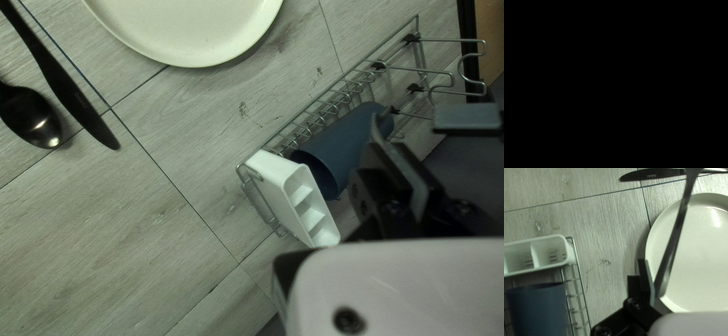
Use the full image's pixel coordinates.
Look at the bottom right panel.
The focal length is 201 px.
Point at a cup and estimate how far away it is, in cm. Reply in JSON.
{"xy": [536, 324], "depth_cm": 28.7}
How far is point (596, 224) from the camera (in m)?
0.393
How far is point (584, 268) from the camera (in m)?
0.389
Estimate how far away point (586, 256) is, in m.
0.390
